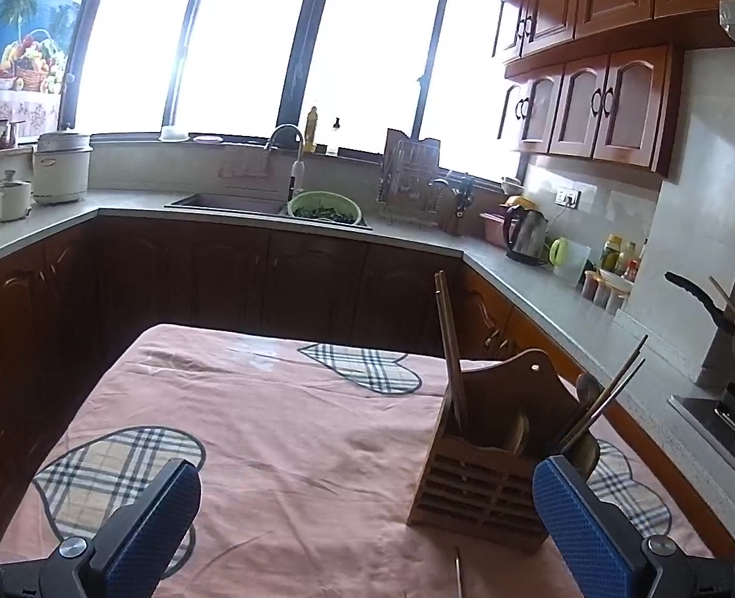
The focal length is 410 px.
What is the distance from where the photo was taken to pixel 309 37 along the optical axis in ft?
6.180

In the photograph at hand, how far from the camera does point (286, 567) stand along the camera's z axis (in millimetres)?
307

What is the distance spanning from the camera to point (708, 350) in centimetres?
74.0

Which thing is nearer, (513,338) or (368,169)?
(513,338)

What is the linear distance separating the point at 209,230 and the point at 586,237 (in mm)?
1561

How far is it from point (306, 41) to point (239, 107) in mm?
518

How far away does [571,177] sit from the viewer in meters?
1.723

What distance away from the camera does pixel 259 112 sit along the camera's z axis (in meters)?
2.027

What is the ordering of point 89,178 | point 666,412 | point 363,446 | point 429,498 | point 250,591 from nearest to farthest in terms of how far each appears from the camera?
point 250,591 < point 429,498 < point 363,446 < point 666,412 < point 89,178

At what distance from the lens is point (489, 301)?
1.367m

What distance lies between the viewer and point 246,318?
63.00 inches

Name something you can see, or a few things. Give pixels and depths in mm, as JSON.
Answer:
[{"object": "grey counter", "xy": [559, 301], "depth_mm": 1155}, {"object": "pink tablecloth", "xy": [262, 420], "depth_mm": 501}, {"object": "wooden utensil holder", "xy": [486, 480], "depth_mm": 346}]

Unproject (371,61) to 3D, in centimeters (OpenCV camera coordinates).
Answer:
(2.2, -132.0, 198.2)

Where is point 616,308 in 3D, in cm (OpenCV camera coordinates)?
(81.4, 1.2, 115.8)

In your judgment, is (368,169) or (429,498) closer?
(429,498)

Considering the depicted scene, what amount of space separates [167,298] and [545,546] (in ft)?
5.161

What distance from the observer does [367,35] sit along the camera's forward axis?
6.323 ft

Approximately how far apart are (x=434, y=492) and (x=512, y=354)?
2.891 ft
